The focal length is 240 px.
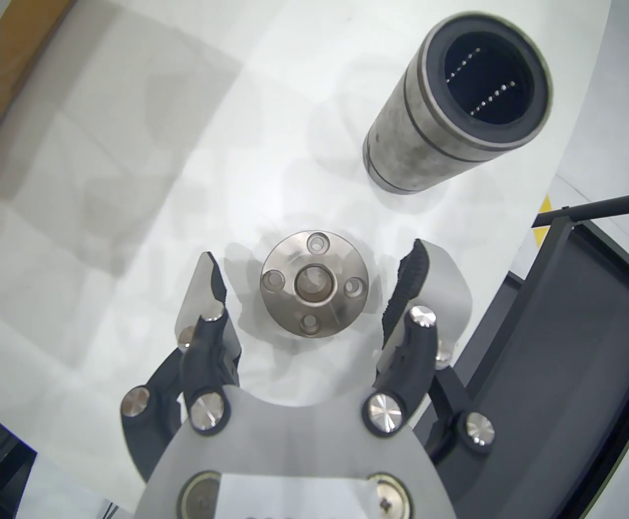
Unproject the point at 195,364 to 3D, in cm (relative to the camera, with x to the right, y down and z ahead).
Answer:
(-3.5, 3.5, 7.1)

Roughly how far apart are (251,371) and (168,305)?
2.53 inches

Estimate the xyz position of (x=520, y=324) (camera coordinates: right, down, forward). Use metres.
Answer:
(0.335, 0.115, 0.351)

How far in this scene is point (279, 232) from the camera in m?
0.140

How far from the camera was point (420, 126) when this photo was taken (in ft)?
0.264

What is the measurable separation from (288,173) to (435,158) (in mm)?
81

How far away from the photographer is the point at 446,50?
7.2 centimetres

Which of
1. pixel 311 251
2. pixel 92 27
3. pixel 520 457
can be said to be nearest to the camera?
pixel 311 251

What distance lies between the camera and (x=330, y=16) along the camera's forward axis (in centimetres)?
13.8

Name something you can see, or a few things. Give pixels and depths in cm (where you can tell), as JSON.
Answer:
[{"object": "round metal flange", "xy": [315, 284], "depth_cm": 11.4}, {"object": "grey metal cylinder", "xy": [452, 99]}]

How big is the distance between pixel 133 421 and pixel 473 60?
16.8 cm

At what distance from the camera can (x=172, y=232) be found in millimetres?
139

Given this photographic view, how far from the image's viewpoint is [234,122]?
5.46 inches

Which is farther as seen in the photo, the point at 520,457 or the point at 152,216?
the point at 520,457

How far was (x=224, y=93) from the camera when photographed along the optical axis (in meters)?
0.138

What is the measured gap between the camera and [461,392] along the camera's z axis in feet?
0.230

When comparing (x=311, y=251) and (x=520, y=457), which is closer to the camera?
(x=311, y=251)

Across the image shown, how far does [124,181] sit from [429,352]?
18.1 cm
